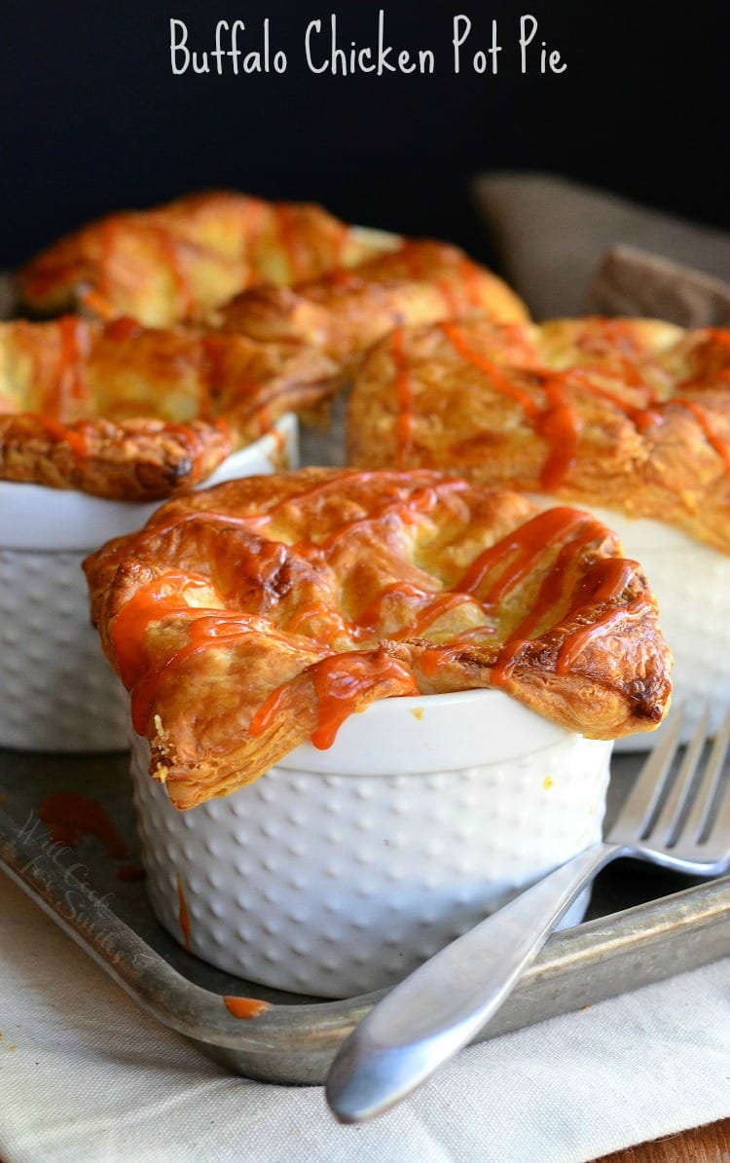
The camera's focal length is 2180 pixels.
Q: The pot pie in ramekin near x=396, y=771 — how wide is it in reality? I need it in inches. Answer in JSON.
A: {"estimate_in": 4.7}
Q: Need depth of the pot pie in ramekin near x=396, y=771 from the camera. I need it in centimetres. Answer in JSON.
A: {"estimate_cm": 45.4}
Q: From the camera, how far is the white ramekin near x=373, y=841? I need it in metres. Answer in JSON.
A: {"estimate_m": 0.460}
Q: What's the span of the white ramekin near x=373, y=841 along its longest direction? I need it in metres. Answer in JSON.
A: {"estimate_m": 0.101}
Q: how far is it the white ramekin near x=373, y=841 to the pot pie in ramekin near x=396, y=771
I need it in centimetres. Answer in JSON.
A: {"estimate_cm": 1.7}
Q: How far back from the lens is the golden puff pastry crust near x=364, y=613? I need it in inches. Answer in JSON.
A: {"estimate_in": 19.2}
